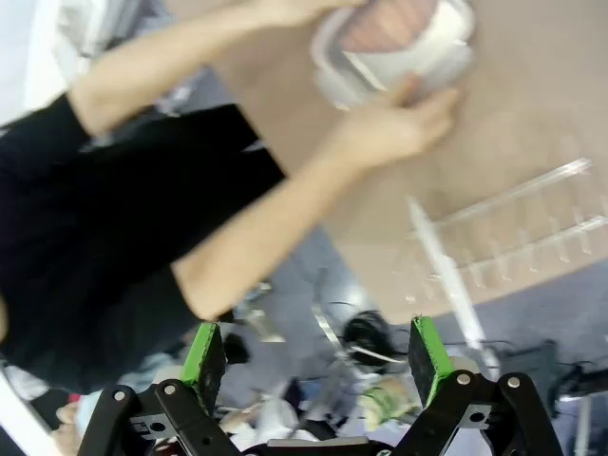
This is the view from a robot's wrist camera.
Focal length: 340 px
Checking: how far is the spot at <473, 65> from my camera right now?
36.7 cm
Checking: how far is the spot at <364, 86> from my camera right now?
45.7 cm
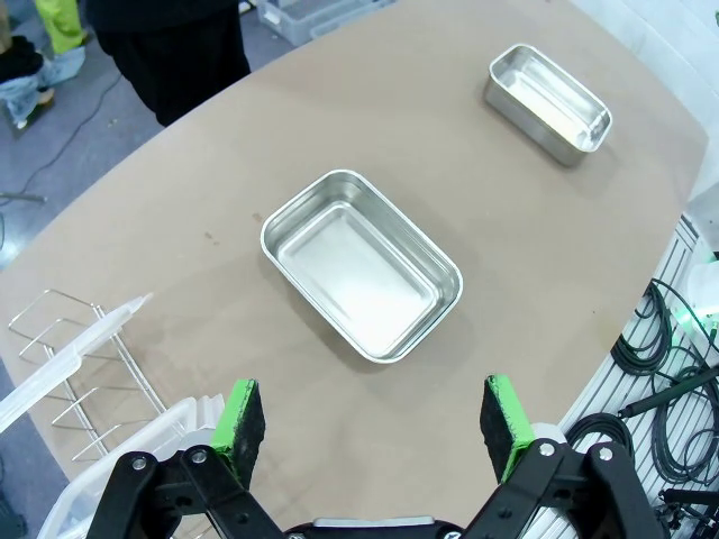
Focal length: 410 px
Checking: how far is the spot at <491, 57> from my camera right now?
56.5 cm
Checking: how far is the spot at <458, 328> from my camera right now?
42.7 cm
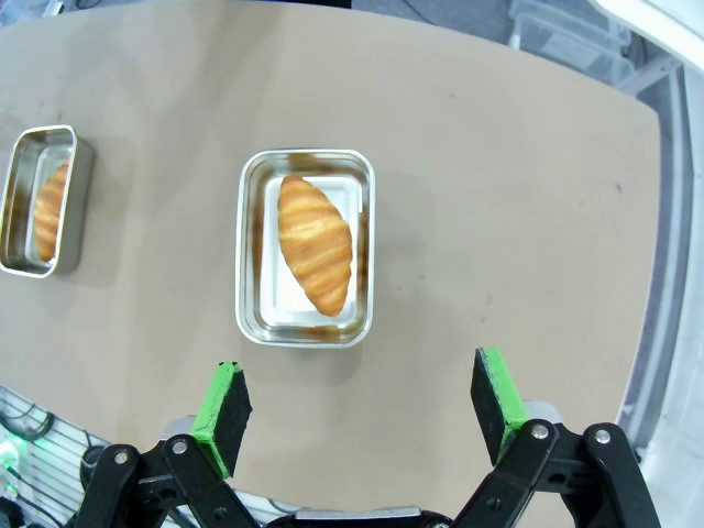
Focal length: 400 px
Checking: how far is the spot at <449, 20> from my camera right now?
136.7 cm
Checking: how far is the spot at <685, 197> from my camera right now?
130.6 cm
